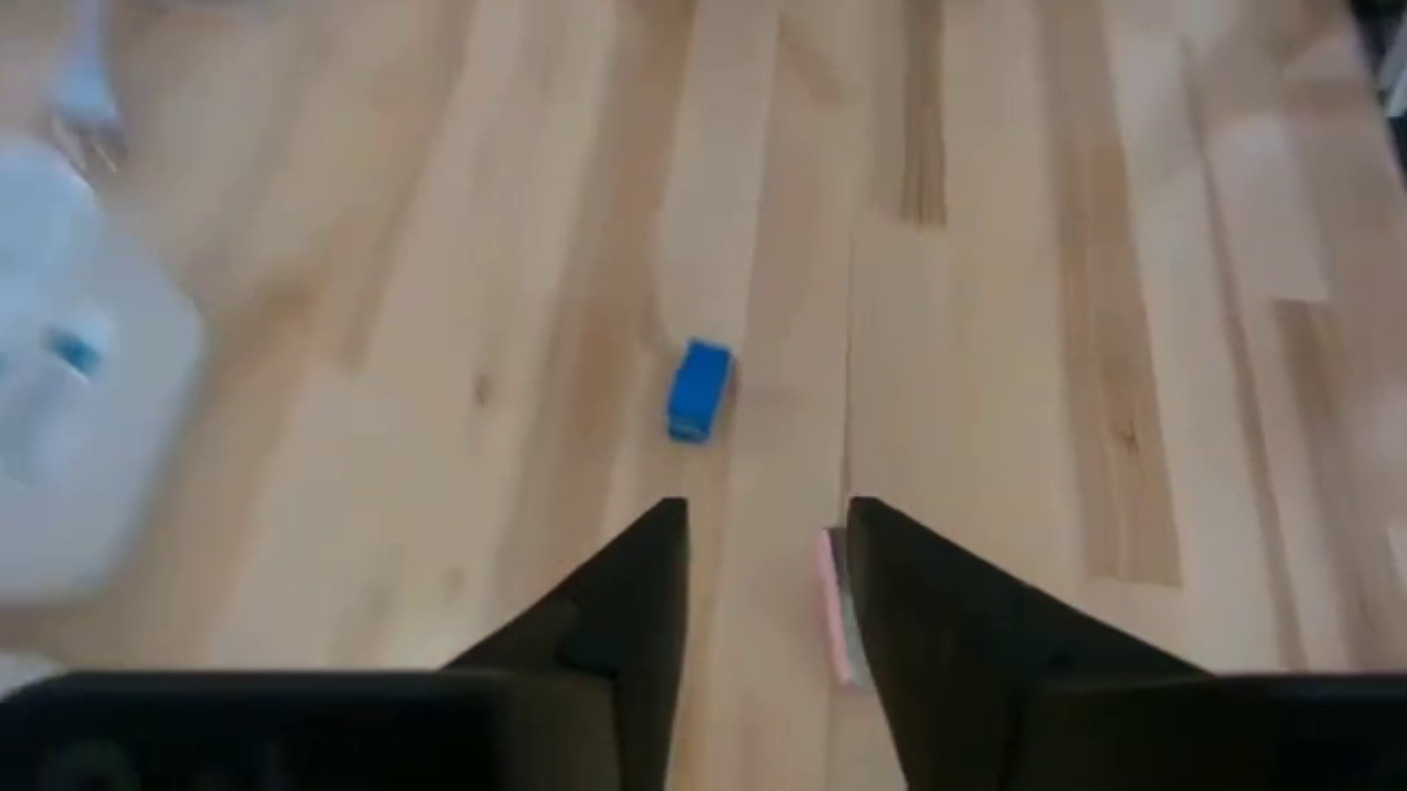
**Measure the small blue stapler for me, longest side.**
40 mm

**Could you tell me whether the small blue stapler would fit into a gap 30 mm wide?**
yes

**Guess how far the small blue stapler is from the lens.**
268 mm

